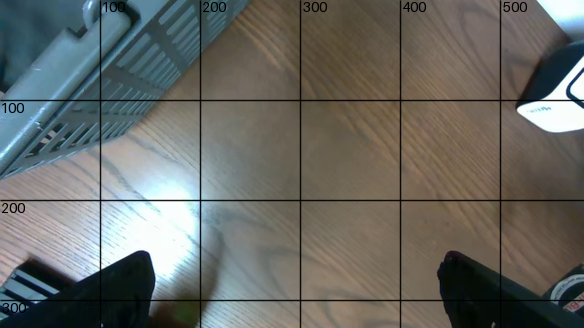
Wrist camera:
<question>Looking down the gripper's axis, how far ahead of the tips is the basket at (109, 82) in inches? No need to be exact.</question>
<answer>4</answer>
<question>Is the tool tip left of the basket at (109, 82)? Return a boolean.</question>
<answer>False</answer>
